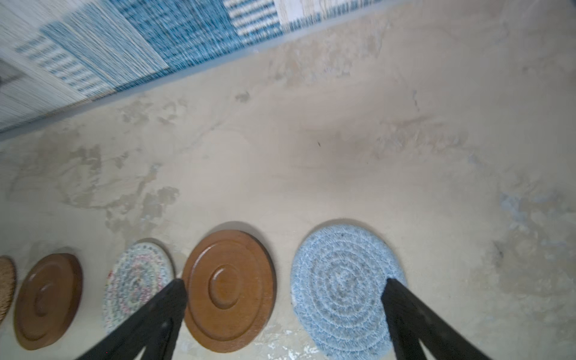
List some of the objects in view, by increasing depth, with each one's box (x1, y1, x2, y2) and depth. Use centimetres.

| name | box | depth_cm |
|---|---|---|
| light blue round coaster | [291, 224, 406, 360] | 19.2 |
| brown round wooden coaster | [182, 230, 276, 352] | 21.9 |
| multicolored speckled round coaster | [103, 242, 174, 333] | 24.9 |
| blue white woven rug | [0, 0, 382, 132] | 32.9 |

